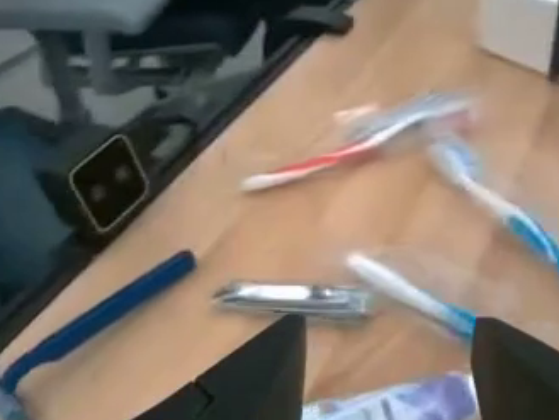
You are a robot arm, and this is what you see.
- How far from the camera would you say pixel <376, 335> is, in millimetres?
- ~258 mm
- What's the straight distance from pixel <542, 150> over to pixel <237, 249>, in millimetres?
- ~201 mm
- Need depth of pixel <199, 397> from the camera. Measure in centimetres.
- ~7.1 cm
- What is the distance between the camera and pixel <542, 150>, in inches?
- ~13.2 in
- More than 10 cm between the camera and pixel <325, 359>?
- yep
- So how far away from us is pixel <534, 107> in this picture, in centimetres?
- ~36.8 cm
